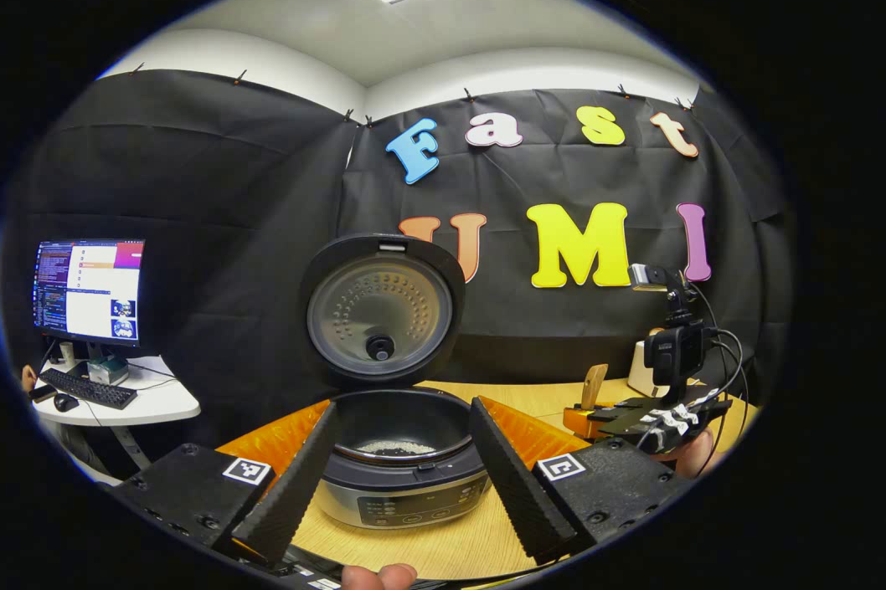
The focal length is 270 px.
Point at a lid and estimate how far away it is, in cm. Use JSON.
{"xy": [384, 279], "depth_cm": 31.2}
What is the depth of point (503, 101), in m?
0.743
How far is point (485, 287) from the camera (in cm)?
78.0
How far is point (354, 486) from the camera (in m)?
0.153
